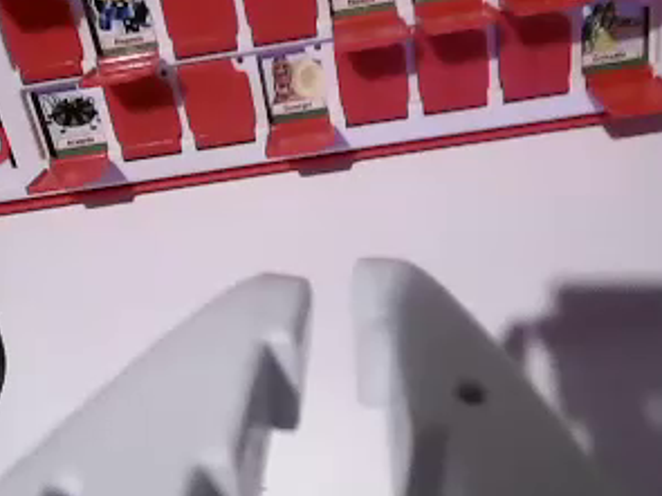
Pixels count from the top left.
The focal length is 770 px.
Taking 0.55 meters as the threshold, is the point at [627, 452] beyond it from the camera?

No

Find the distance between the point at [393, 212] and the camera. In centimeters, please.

The depth is 32.3 centimeters.

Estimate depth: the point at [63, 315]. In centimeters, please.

I'd say 32.0 centimeters.

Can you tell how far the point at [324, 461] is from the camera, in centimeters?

29.9 centimeters, roughly.

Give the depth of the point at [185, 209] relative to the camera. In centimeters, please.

I'd say 32.8 centimeters.

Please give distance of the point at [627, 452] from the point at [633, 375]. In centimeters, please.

They're about 2.7 centimeters apart.

